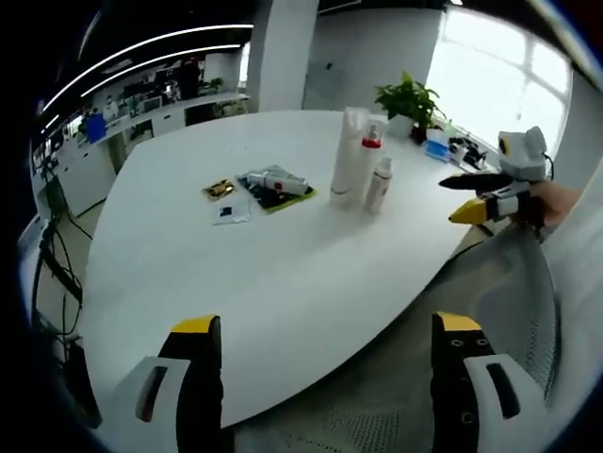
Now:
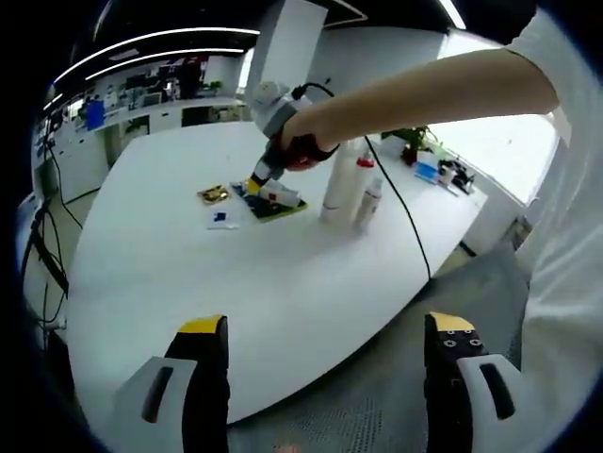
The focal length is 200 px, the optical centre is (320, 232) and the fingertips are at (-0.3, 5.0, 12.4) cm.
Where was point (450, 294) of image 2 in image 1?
[468, 281]
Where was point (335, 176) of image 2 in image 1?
[341, 160]
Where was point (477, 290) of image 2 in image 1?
[494, 277]
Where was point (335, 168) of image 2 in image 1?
[340, 151]
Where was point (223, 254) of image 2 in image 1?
[232, 249]
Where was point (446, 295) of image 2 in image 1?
[463, 281]
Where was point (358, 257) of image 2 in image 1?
[371, 241]
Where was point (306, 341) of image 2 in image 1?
[317, 335]
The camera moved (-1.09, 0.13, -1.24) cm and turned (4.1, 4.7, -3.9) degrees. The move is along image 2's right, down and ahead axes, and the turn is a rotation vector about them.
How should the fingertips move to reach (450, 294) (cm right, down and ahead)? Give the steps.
Same point in image 1: (468, 281)
Lens distortion: too large to triangulate
Depth ≈ 26.9 cm
Right of the camera ≈ 21.6 cm
Down from the camera ≈ 10.4 cm
From the fingertips = (right, down, depth) - fingertips = (21.6, 10.4, 26.9) - (-0.3, 5.0, 12.4) = (21.9, 5.4, 14.5) cm
Between the fingers? no
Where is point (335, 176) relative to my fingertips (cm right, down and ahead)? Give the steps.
Same point in image 1: (341, 160)
Lens distortion: small
Without the rotation = (341, 160) rotated by (-4.1, -4.7, 3.9) degrees = (328, 177)
Shift in x = 328 - 335 = -7 px, too small to triangulate
Depth ≈ 33.4 cm
Right of the camera ≈ 2.6 cm
Down from the camera ≈ -9.5 cm
From the fingertips = (right, down, depth) - fingertips = (2.6, -9.5, 33.4) - (-0.3, 5.0, 12.4) = (2.9, -14.5, 21.0) cm
Between the fingers? no
